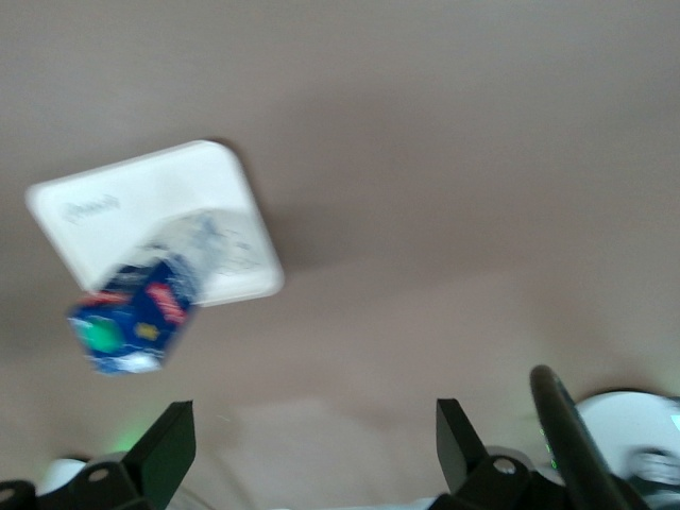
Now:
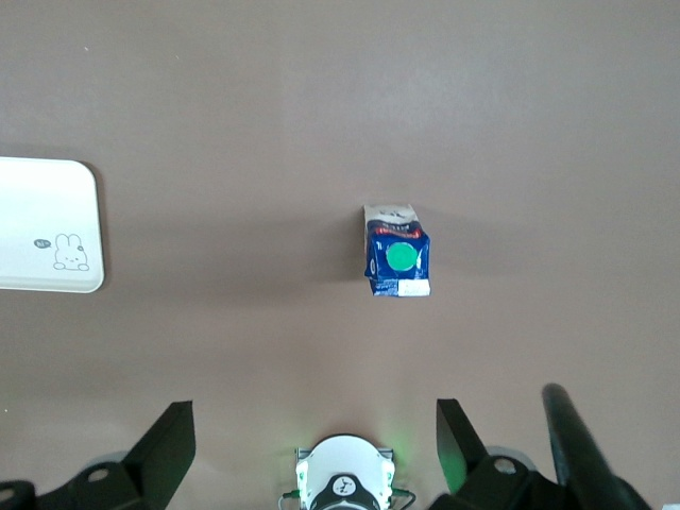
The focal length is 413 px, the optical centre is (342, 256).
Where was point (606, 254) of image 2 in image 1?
out of view
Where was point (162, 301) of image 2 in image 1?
[357, 285]
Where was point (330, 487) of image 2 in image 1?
[638, 469]
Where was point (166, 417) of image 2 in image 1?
on the gripper
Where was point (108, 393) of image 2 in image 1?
[321, 391]
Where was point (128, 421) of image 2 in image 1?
[348, 413]
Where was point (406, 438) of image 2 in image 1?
out of view
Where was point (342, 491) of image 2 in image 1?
[662, 475]
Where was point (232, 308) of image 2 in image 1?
[448, 274]
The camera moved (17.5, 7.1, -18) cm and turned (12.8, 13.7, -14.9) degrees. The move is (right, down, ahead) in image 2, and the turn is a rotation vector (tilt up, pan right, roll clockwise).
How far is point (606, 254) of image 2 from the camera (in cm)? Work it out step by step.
In image 1: out of view, so can't triangulate
Estimated depth ≈ 67.4 cm
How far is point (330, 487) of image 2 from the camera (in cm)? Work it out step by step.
In image 1: (638, 469)
Lens distortion: small
With the camera's turn undone = (638, 469) rotated by (-12.8, -13.7, 14.9) degrees = (468, 629)
Disparity in y = 629 - 487 = 142 px
Pixels from centre = 629 - 256 = 373 px
Depth = (focal length · move down - pixels from centre · move ahead) / disparity = (413 · 7.1 - 373 · (-18)) / 142 = (2932.3 - (-6714)) / 142 = 9646.3 / 142 = 67.9 cm
